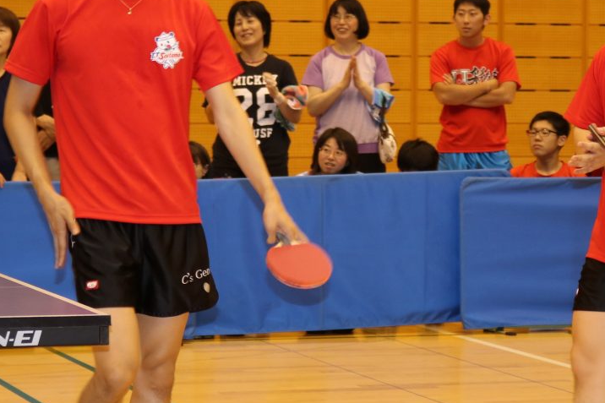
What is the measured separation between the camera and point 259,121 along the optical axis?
918 cm

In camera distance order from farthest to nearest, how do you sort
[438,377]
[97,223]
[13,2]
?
[13,2] > [438,377] > [97,223]

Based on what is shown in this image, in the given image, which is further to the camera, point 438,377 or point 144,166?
point 438,377

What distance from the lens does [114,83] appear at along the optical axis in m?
4.21

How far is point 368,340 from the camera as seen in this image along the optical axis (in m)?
9.38

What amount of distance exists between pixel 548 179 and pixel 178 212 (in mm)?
5323

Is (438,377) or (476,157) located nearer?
(438,377)

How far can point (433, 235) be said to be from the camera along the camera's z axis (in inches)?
372

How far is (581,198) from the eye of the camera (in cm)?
941

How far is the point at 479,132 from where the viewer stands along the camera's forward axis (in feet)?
32.9

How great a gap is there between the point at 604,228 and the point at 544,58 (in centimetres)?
1248

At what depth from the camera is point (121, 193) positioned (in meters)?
4.22

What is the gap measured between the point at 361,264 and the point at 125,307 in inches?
205

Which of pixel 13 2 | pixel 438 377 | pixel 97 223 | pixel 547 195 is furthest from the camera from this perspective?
pixel 13 2

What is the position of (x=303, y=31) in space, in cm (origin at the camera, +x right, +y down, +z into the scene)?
(1, -175, 1659)

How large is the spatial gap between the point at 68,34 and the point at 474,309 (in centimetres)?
556

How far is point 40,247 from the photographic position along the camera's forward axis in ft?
29.2

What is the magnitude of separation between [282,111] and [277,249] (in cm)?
475

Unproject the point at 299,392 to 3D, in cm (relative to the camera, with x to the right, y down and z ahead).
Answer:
(-1, 88, 741)

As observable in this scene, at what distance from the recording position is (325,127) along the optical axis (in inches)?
382

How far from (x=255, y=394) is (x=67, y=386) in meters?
0.93

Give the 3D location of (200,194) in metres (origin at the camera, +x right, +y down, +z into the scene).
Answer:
(-0.57, -0.04, 8.96)

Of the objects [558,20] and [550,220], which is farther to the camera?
[558,20]
